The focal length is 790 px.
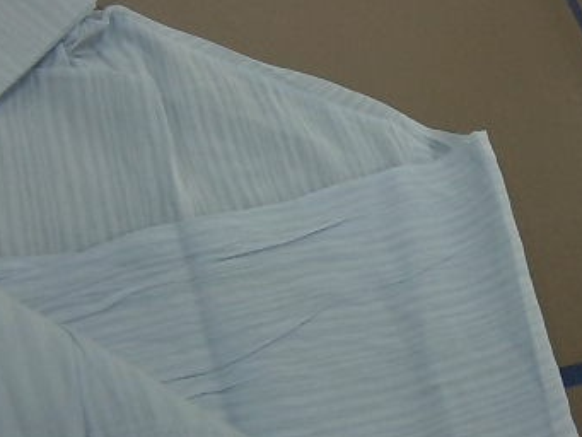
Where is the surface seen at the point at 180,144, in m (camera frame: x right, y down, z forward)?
(-0.047, -0.032, 0.344)

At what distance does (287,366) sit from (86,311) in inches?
3.01

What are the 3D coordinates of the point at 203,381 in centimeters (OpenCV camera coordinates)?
(-3.1, 5.9, 29.3)

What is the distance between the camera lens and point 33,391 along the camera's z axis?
252 millimetres

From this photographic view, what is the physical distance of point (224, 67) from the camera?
1.223 ft

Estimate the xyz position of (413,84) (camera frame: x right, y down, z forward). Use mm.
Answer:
(66, -72, 419)

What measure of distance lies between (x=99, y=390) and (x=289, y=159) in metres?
0.14

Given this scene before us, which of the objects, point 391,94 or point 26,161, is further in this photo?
point 391,94

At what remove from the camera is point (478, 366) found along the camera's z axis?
1.098 feet

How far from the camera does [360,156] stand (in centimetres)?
37.6

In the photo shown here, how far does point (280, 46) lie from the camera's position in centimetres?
39.5

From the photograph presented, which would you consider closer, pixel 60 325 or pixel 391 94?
pixel 60 325

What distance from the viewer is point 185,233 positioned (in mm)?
319

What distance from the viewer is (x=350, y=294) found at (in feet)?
1.10

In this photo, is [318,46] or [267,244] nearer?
[267,244]

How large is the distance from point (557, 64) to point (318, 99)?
0.18m

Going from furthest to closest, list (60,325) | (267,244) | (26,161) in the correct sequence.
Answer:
(267,244)
(26,161)
(60,325)

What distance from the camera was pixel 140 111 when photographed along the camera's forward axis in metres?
0.34

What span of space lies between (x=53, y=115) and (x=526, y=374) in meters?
0.22

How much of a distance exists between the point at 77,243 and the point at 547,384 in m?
0.20

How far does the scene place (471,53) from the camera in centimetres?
45.1

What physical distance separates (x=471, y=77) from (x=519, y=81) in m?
0.04

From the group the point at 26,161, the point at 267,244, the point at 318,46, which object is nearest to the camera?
the point at 26,161
